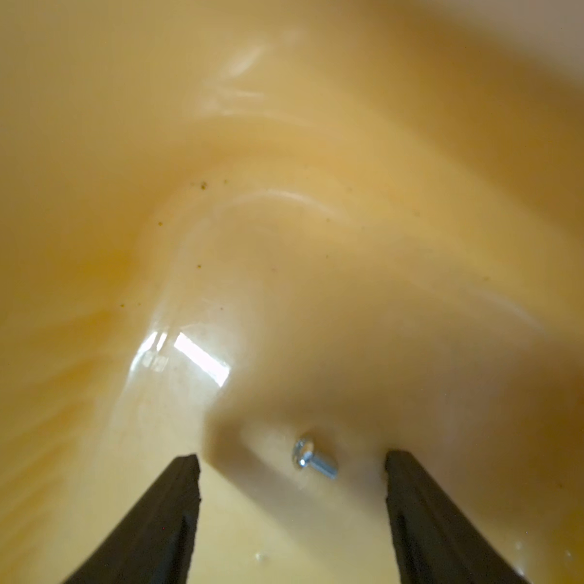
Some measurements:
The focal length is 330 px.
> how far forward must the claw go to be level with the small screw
8mm
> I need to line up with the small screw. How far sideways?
right: 5mm
